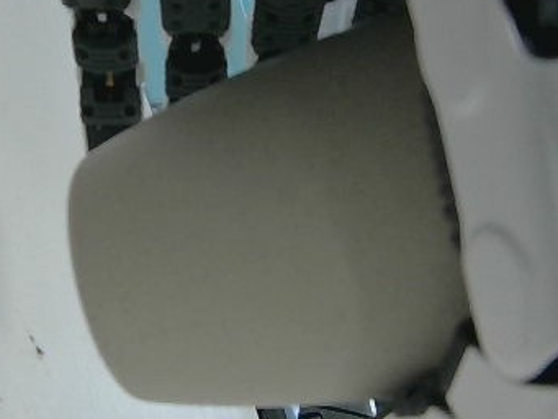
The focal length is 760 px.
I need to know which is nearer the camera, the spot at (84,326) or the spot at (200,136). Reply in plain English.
Of the spot at (84,326) and the spot at (200,136), the lower depth value goes to the spot at (200,136).
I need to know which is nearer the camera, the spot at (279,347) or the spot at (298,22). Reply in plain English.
Of the spot at (279,347) and the spot at (298,22), the lower depth value goes to the spot at (279,347).
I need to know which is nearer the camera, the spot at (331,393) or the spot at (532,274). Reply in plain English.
Of the spot at (331,393) and the spot at (532,274), the lower depth value goes to the spot at (532,274).
